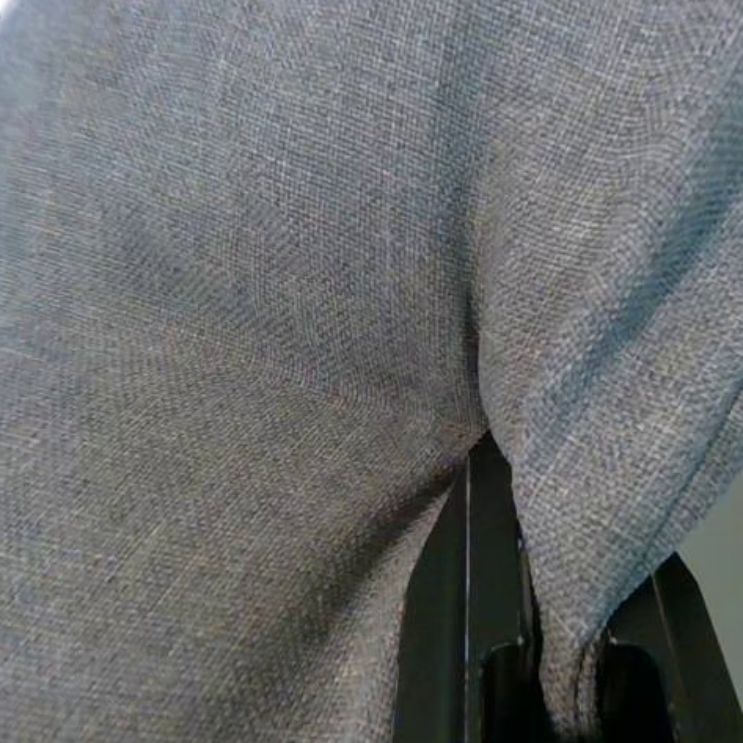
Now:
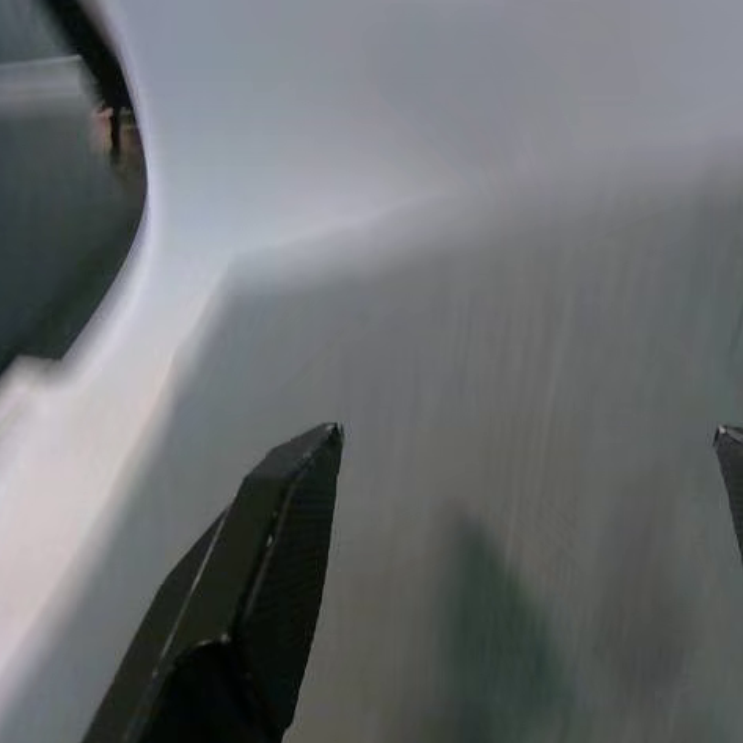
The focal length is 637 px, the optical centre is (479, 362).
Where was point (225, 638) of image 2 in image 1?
on the gripper
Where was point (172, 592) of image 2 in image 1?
on the gripper
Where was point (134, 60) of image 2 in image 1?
out of view
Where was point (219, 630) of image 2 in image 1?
on the gripper
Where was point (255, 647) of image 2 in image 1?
on the gripper
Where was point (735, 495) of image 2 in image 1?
on the gripper
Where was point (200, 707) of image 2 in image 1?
on the gripper
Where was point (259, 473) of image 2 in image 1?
on the gripper
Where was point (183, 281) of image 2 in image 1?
out of view
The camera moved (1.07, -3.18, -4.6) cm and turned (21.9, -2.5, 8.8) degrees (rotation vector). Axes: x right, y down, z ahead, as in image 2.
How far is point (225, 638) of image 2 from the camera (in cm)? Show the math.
In image 1: it moves with the camera, so can't triangulate
Depth: about 6.5 cm
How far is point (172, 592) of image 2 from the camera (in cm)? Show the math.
In image 1: it moves with the camera, so can't triangulate
Depth: about 7.1 cm
